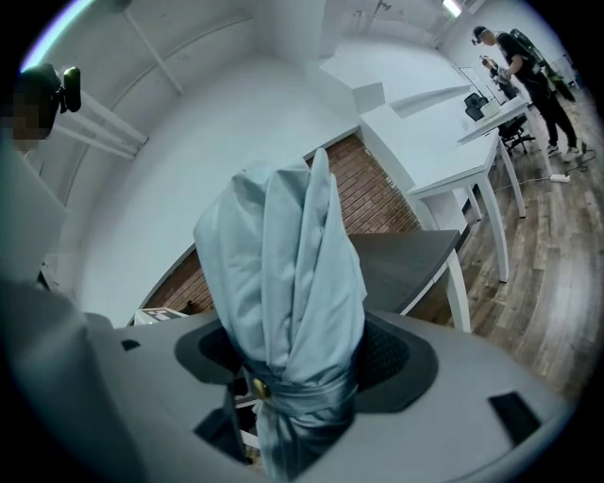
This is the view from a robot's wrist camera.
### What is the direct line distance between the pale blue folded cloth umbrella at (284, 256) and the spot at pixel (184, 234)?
roughly 1.186 m

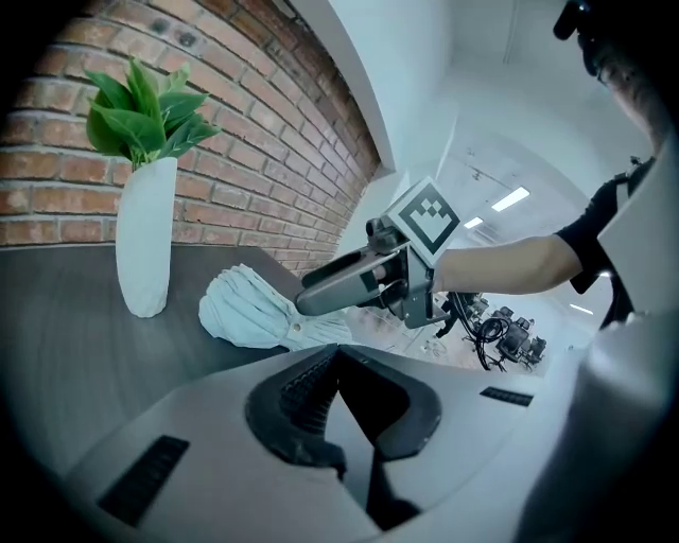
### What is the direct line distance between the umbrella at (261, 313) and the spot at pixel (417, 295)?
roughly 0.189 m

